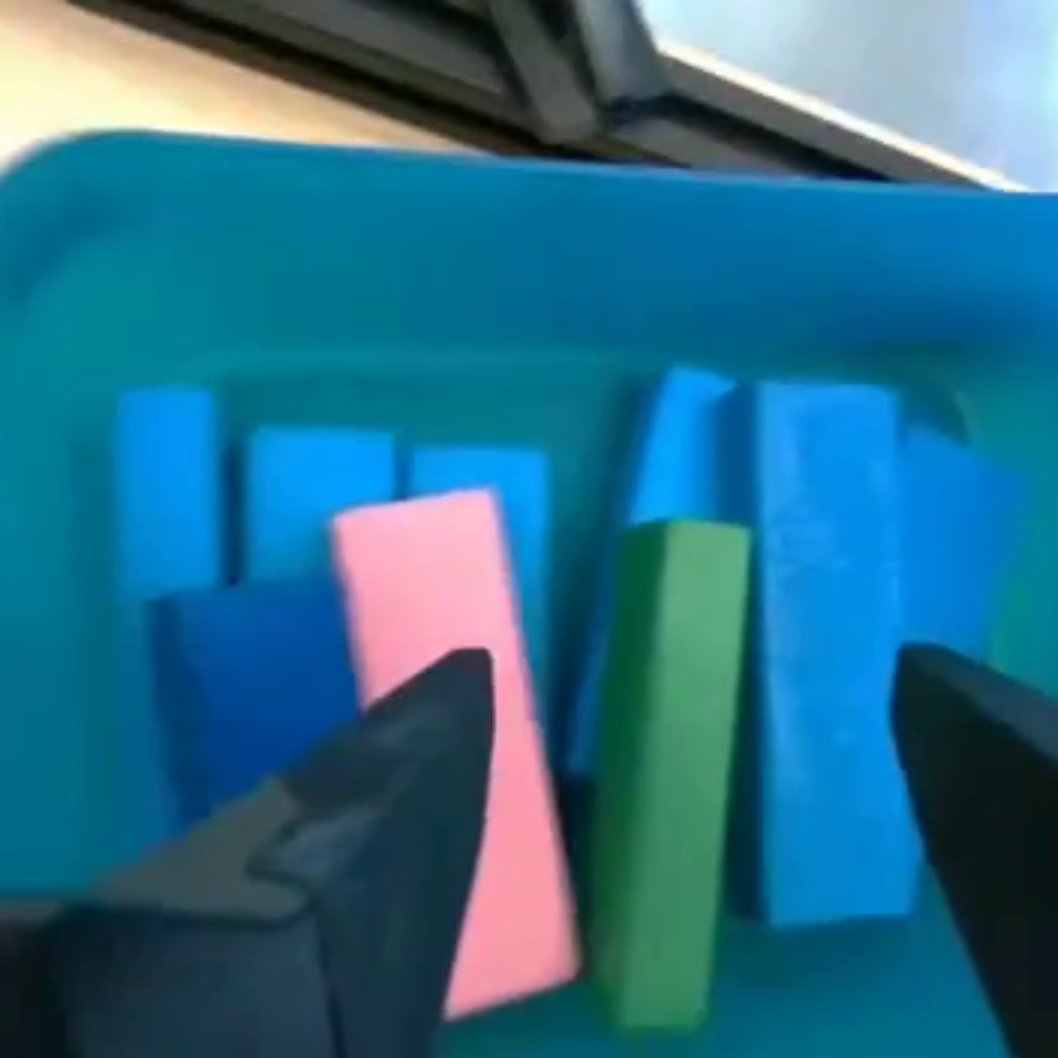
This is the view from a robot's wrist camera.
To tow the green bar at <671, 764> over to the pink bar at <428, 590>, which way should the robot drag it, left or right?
Left.
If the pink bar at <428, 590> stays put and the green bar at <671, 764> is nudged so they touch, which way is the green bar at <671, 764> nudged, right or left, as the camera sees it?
Left.
